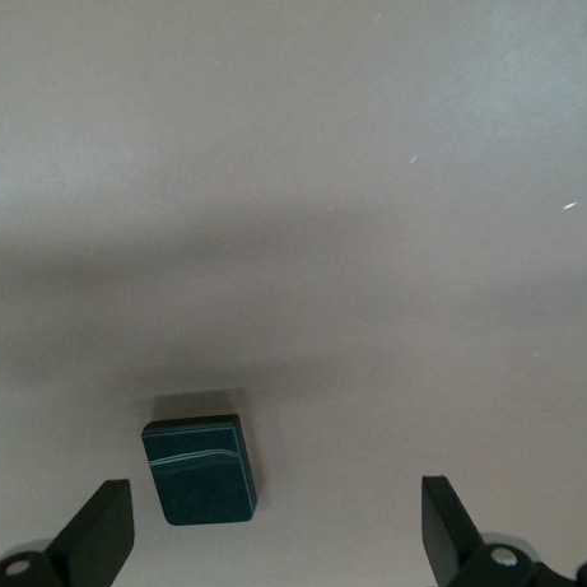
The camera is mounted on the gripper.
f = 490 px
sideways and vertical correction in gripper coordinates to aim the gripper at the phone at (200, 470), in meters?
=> The gripper should go 0.068 meters to the left and 0.082 meters down.
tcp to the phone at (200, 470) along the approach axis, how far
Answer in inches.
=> It's 7.5 inches.
